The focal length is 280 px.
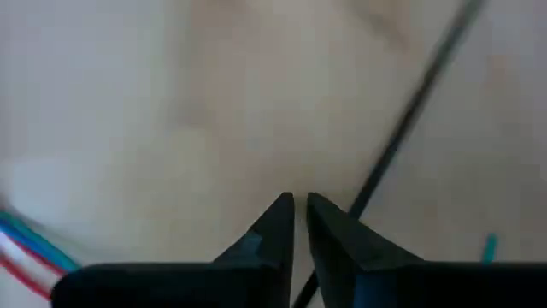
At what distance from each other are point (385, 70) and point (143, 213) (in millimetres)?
117

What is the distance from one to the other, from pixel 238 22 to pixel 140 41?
4.3 centimetres

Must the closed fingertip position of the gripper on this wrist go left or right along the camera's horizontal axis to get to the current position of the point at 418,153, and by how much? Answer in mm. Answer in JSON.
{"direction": "right", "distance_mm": 48}

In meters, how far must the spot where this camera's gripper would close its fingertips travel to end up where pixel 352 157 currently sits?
0.029

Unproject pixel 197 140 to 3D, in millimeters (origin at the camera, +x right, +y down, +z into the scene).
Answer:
(-33, -7, 116)

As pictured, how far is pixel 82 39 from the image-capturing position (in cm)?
12.0

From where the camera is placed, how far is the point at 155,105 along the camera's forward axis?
11.8cm

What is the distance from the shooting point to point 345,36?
11.7 centimetres

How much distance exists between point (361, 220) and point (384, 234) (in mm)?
10

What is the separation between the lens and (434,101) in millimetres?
114

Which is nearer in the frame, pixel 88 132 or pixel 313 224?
pixel 313 224

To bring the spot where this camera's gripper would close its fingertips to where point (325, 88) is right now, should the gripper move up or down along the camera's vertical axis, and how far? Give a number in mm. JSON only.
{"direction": "up", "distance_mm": 47}

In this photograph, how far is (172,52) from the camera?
119mm

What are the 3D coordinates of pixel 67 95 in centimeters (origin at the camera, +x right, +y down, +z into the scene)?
(-9.1, -2.6, 11.9)

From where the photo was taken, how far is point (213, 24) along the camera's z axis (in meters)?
0.119

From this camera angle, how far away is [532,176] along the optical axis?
0.363ft

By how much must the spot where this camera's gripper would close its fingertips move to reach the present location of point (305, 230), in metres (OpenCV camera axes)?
(0.002, 0.011, 0.003)

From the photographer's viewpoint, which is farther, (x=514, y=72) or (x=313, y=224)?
(x=514, y=72)

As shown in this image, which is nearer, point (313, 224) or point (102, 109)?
point (313, 224)

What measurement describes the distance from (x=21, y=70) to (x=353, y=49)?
0.474 ft

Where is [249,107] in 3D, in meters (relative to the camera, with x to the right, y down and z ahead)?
(-0.011, -0.021, 0.116)

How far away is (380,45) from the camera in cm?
11.7

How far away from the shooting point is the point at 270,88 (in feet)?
0.383

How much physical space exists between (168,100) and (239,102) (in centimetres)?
3.0

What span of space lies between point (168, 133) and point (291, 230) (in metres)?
0.070
